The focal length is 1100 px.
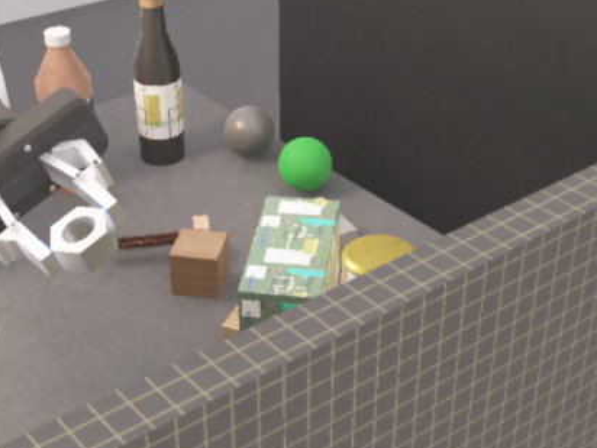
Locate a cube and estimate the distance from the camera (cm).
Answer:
[199, 264], 117.1 cm

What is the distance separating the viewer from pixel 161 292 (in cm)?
120.4

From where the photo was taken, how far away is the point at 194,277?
1.181 meters

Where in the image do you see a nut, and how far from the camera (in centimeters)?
[84, 239], 70.6 centimeters

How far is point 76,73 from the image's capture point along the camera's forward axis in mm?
1315

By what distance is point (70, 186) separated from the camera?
771mm

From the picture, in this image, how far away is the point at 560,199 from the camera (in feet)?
1.295

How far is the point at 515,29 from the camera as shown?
138.9 cm

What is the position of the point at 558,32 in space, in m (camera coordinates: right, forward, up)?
(0.312, 1.337, 0.230)

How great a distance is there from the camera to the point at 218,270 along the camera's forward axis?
117.3 cm

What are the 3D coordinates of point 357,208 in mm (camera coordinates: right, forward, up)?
(72, 1357, 20)

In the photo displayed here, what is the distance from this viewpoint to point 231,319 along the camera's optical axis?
1100 millimetres

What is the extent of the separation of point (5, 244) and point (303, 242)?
273mm
